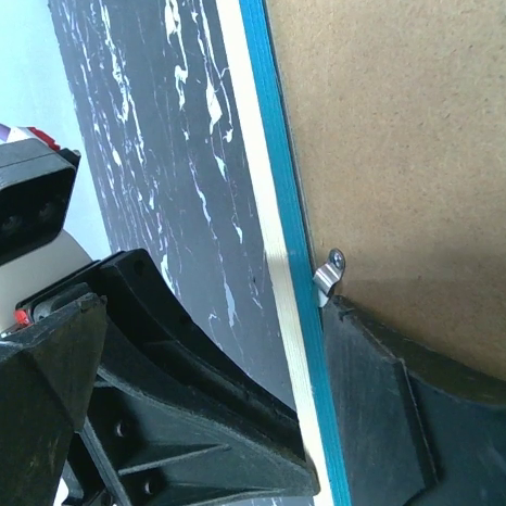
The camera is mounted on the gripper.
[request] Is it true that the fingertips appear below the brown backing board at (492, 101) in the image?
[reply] yes
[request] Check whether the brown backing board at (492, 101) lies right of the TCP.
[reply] yes
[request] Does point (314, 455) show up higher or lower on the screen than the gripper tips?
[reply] lower
